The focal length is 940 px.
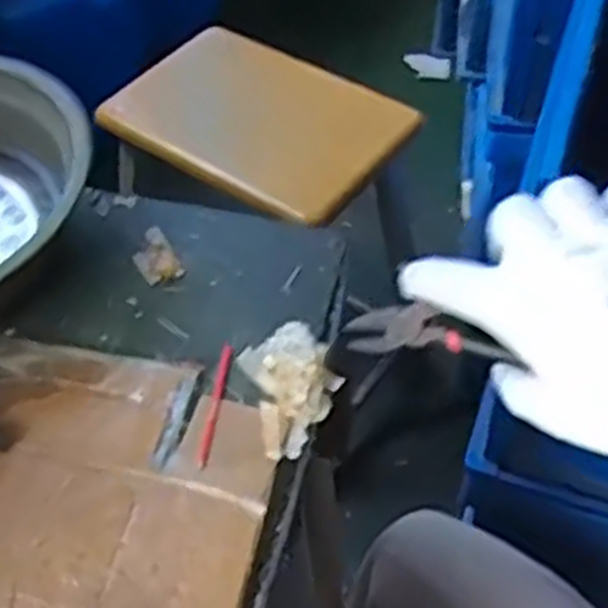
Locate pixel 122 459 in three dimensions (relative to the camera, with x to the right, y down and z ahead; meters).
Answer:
(-0.082, 0.069, 0.428)

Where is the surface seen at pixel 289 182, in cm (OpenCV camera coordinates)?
(-1.6, -13.4, 102.4)

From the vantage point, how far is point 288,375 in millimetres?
442

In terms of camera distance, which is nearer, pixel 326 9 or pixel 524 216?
pixel 524 216

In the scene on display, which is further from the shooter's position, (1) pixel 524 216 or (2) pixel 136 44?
(2) pixel 136 44

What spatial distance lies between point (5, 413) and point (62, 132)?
15.0 cm

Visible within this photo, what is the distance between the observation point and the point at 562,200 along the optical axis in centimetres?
42.2

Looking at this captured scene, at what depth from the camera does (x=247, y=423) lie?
0.437 metres

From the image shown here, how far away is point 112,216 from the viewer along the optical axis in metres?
0.519

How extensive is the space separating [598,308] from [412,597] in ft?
1.030

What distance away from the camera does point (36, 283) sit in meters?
0.488

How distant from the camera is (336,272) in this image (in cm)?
49.8

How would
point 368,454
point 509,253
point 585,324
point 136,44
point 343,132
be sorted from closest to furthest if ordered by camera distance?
point 585,324
point 509,253
point 343,132
point 368,454
point 136,44

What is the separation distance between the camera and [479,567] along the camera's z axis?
0.650 metres

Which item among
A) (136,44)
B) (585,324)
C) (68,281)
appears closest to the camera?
(585,324)

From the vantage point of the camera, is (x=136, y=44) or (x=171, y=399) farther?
(x=136, y=44)

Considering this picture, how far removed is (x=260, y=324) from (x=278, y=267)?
38 mm

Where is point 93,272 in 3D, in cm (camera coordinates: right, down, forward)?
(-11.2, -1.7, 49.6)

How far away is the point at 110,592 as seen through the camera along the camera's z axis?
15.50 inches

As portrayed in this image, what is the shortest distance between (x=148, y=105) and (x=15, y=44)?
15.27 inches

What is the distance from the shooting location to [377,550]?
0.681m

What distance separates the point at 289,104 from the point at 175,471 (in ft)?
2.275

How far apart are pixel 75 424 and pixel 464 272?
19.4 cm
